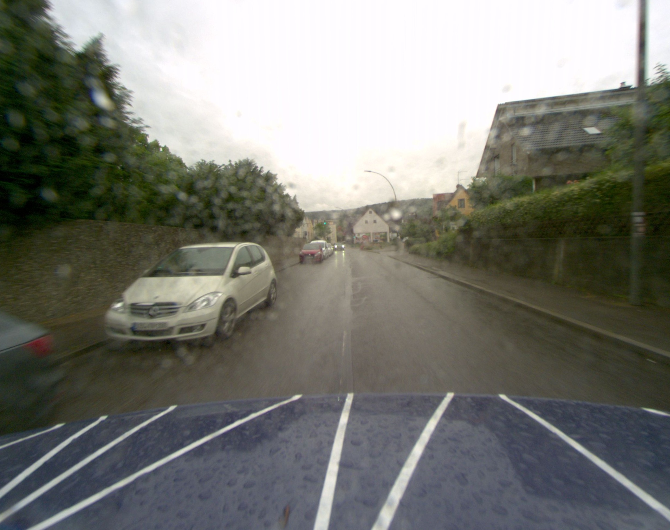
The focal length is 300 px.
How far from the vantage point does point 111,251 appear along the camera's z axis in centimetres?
827

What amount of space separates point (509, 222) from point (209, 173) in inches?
506

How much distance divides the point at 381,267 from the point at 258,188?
8.99 metres

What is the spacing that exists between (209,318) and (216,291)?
517mm

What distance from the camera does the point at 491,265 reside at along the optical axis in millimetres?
11746

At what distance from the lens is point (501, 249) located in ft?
36.0

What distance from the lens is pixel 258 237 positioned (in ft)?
67.1

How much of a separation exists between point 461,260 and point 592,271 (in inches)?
326

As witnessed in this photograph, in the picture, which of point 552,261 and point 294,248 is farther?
point 294,248

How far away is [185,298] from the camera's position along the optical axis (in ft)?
15.5

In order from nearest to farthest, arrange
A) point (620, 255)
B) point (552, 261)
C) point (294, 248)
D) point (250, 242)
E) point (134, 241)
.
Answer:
point (620, 255) < point (552, 261) < point (134, 241) < point (250, 242) < point (294, 248)

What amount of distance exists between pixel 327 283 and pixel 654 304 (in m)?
9.11

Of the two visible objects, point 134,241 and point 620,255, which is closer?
point 620,255

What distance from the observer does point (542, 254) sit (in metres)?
8.49

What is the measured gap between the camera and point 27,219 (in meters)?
5.37

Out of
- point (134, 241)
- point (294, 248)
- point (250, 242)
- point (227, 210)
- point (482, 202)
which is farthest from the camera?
point (294, 248)

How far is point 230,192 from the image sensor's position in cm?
1315

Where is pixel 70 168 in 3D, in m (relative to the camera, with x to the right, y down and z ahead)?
(-4.31, -1.59, 5.01)

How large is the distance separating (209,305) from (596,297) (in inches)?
322

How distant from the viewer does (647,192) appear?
5.52m

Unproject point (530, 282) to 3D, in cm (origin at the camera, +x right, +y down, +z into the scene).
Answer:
(621, 55, 908)

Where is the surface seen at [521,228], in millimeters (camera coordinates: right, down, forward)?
(6484, -1246, 9799)

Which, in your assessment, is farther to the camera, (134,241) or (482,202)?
(482,202)
